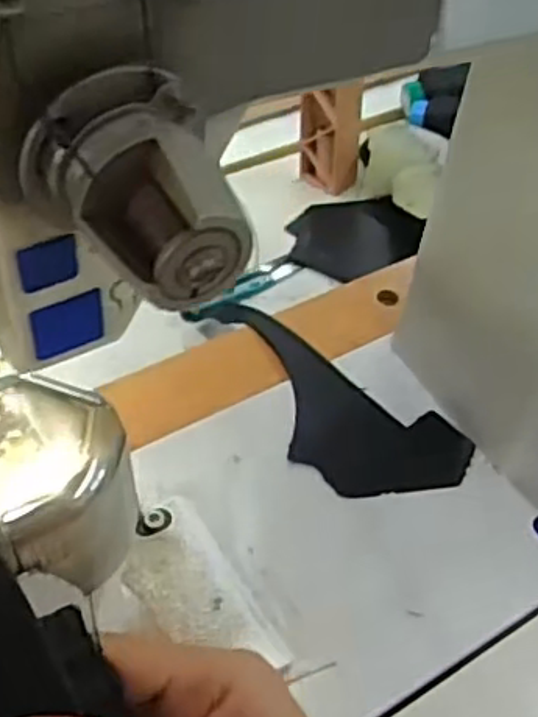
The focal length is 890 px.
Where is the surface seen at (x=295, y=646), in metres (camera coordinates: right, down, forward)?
(0.012, 0.134, 0.409)

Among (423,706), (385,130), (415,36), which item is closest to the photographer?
(415,36)

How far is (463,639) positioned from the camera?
1.381ft

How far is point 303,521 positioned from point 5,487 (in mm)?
226

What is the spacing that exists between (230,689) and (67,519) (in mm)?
67

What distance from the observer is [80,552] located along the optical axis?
0.876 feet

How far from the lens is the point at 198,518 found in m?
0.445

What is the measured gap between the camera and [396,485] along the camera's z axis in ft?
1.535

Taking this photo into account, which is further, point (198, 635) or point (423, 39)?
point (198, 635)

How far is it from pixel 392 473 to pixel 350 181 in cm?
30.8

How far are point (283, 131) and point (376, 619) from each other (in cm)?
41.7

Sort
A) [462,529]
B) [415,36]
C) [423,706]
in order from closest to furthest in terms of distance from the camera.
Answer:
[415,36] → [423,706] → [462,529]

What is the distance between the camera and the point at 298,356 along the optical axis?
20.43 inches

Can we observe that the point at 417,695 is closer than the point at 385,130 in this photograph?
Yes

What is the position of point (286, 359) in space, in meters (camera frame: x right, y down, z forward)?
(0.010, 0.001, 0.518)

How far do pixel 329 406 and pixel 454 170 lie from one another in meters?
0.154

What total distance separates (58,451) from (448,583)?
249 mm

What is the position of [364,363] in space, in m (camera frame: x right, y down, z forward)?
(0.056, 0.003, 0.520)

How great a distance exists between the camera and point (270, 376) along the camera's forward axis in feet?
1.669

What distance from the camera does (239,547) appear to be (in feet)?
1.448

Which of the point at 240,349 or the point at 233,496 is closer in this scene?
the point at 233,496

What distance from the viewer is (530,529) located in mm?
461

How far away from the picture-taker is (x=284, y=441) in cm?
48.1
